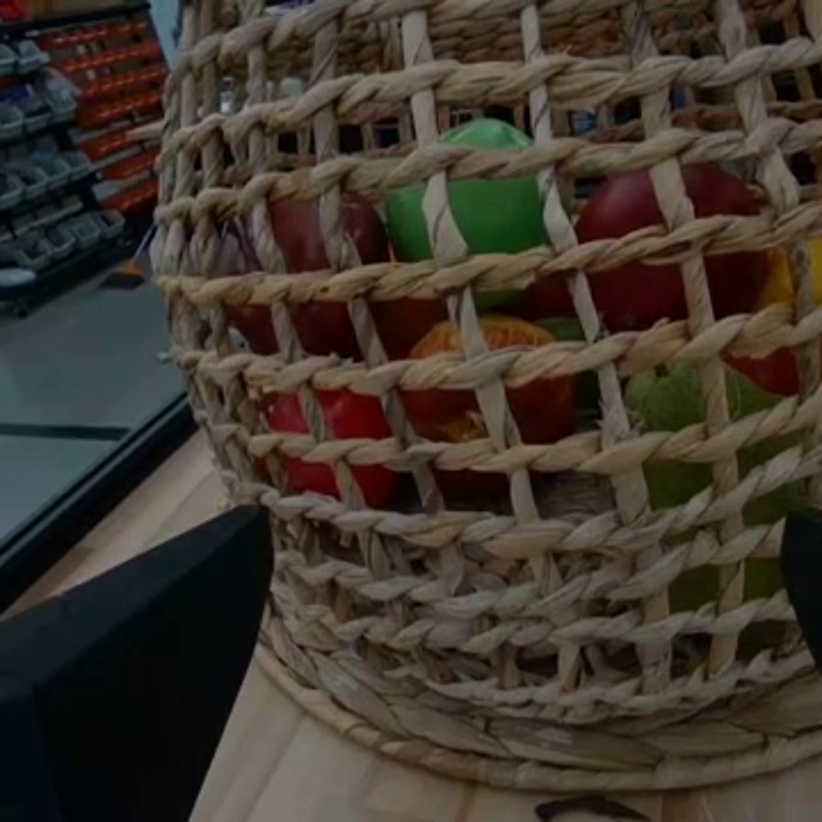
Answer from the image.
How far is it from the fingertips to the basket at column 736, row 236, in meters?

Roughly 0.097 meters.

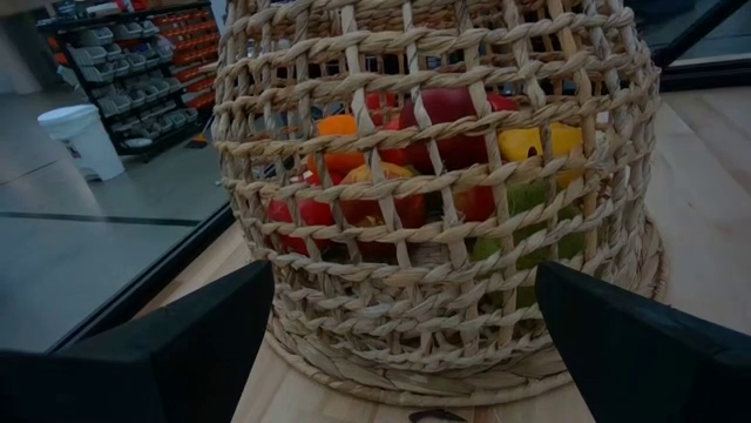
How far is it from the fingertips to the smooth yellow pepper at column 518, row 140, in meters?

Roughly 0.108 meters.

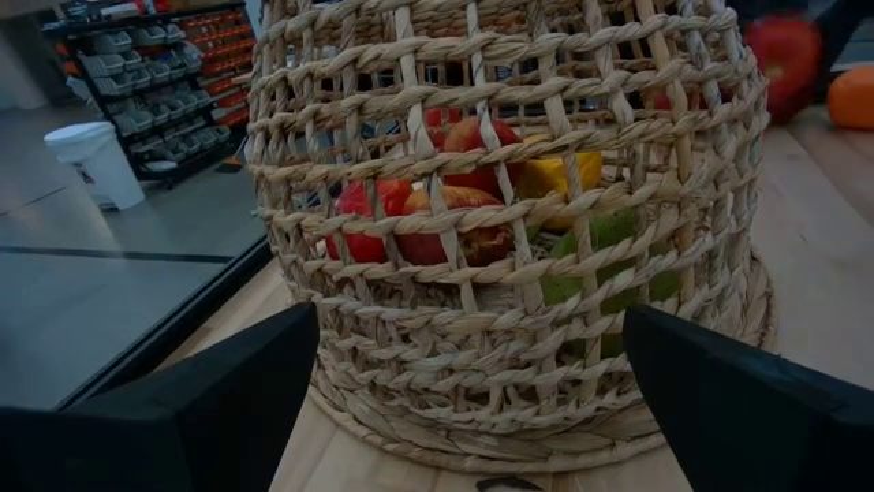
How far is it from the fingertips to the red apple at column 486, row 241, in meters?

Roughly 0.087 meters.

